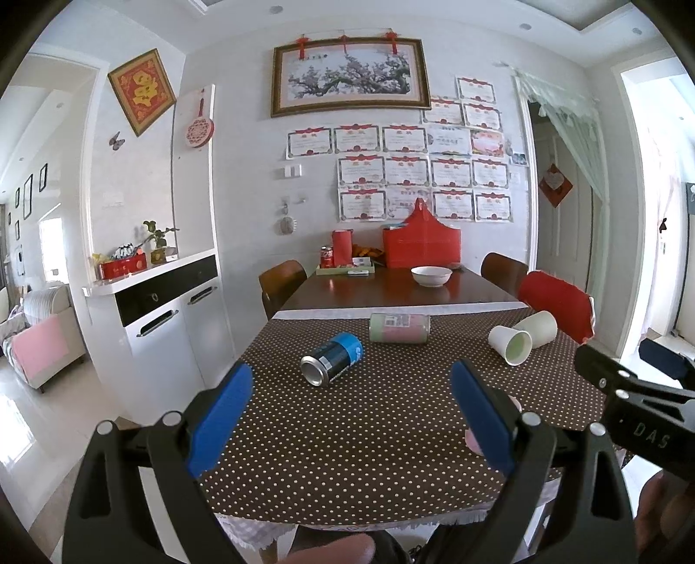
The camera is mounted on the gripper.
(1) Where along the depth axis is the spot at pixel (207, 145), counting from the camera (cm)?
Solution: 143.7
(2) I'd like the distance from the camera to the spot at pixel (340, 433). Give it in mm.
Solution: 355
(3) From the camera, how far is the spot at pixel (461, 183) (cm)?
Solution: 146.5
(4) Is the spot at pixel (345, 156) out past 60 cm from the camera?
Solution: yes
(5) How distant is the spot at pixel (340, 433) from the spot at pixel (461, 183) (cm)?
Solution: 158.0
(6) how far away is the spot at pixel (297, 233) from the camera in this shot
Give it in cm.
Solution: 161.0
